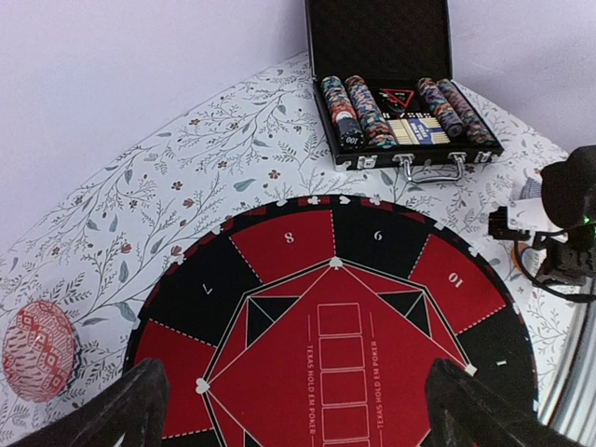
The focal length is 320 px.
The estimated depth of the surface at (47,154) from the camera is 14.3 in.
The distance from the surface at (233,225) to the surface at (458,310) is 11.6 in.
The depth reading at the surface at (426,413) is 10.5 in.
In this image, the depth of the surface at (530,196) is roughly 15.5 in.
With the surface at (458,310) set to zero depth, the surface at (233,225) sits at 2.7 in.
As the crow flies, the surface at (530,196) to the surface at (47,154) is 28.7 in.
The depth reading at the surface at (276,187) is 17.0 in.
